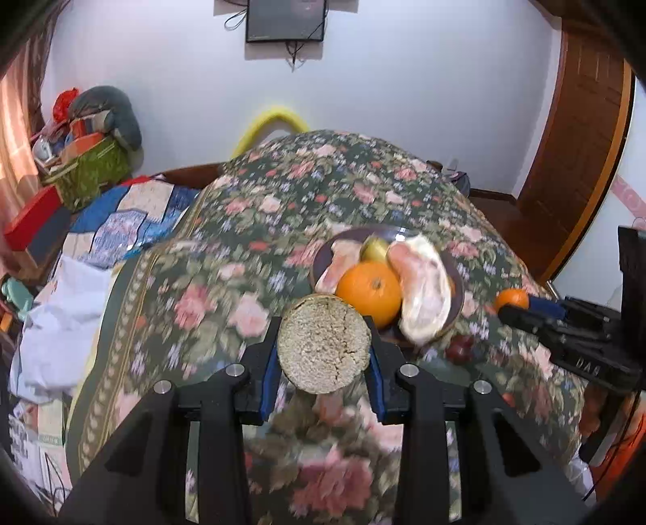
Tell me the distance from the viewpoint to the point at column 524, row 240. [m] 1.501 m
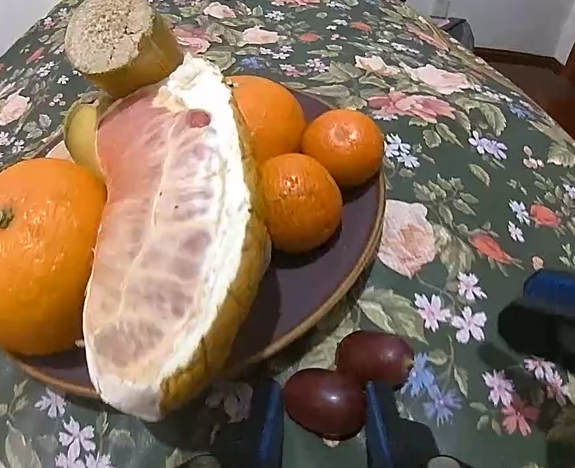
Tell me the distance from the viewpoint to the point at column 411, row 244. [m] 0.164 m
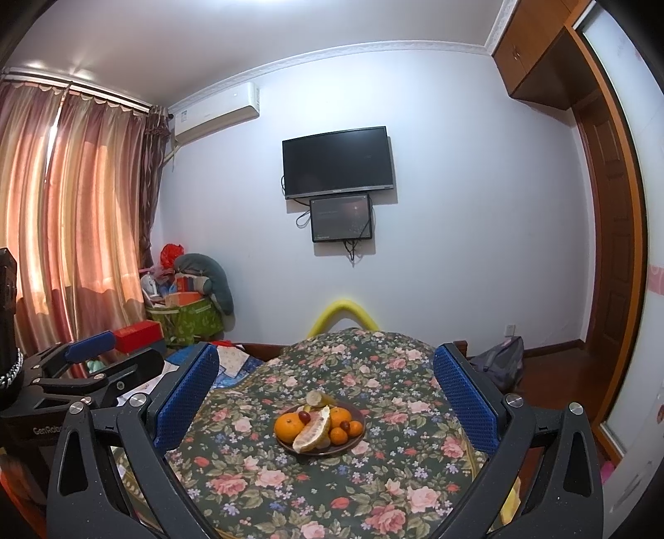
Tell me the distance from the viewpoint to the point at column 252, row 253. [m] 1.882 m
